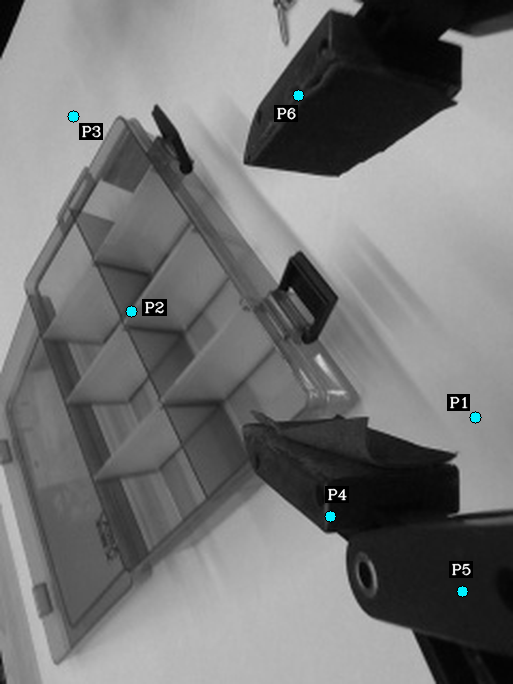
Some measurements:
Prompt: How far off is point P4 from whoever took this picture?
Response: I'd estimate 69 millimeters.

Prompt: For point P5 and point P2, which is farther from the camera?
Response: Point P2 is farther.

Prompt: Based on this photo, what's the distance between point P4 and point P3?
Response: Estimated: 400 millimeters.

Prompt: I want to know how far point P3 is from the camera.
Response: 372 millimeters, roughly.

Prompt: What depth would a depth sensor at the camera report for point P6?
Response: Roughly 77 millimeters.

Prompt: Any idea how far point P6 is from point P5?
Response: That's roughly 75 millimeters.

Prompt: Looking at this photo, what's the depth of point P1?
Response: Looks like 163 millimeters.

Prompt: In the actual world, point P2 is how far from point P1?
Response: I get 157 millimeters.

